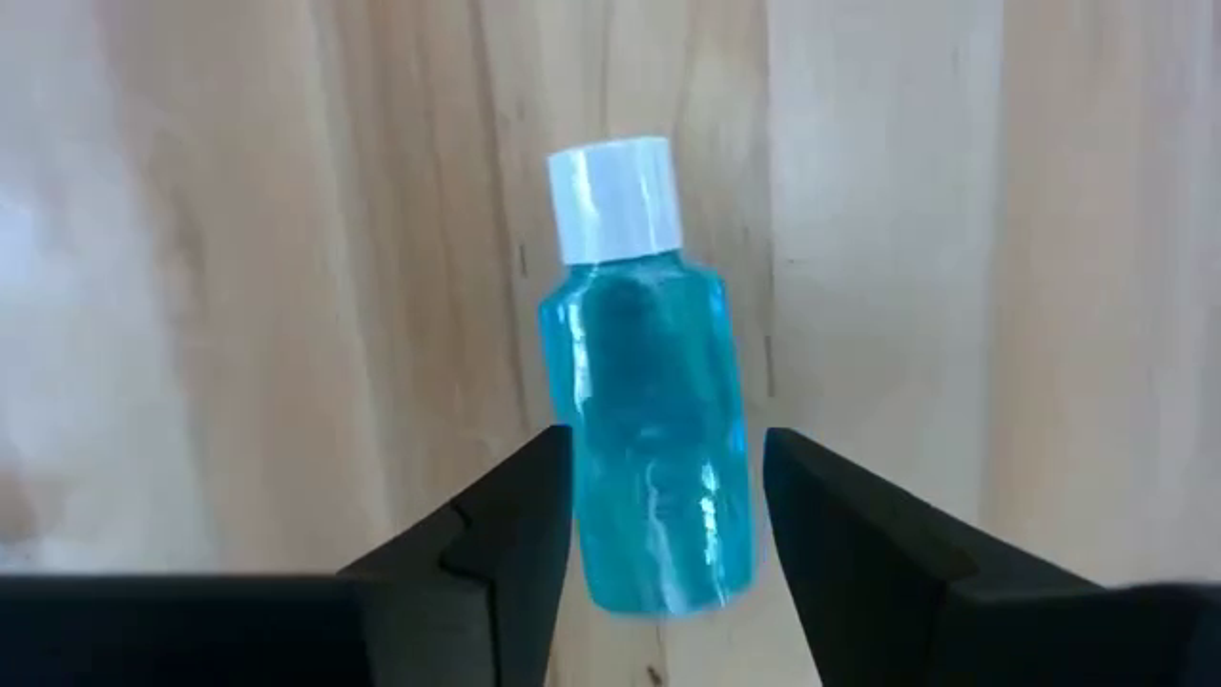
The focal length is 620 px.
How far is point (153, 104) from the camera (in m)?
0.125
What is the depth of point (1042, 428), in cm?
13.1
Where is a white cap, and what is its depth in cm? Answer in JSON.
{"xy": [617, 203], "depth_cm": 11.4}
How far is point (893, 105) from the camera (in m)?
0.119
